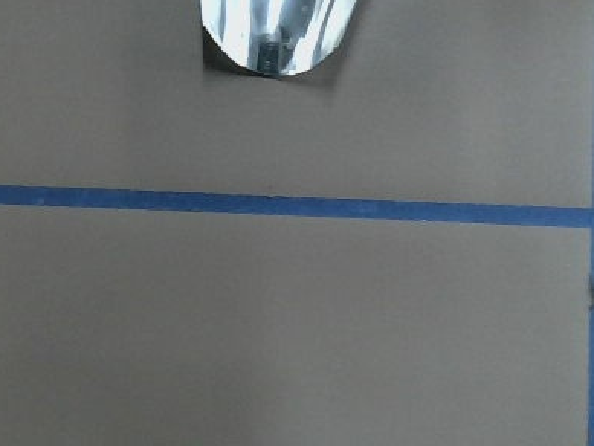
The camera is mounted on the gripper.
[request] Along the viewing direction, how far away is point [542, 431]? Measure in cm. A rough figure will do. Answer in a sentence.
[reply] From where the picture was taken, point [542, 431] is about 36 centimeters away.
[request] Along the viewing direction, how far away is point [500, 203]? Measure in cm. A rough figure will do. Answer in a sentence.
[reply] From where the picture was taken, point [500, 203] is about 36 centimeters away.
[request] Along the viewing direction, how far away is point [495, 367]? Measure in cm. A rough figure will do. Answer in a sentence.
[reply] From where the picture was taken, point [495, 367] is about 36 centimeters away.
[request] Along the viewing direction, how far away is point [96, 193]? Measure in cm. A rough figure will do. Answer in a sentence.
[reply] From where the picture was taken, point [96, 193] is about 36 centimeters away.
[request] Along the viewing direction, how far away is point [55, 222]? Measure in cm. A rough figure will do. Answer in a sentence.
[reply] From where the picture was taken, point [55, 222] is about 36 centimeters away.
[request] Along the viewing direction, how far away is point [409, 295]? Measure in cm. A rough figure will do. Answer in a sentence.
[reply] From where the picture was taken, point [409, 295] is about 36 centimeters away.
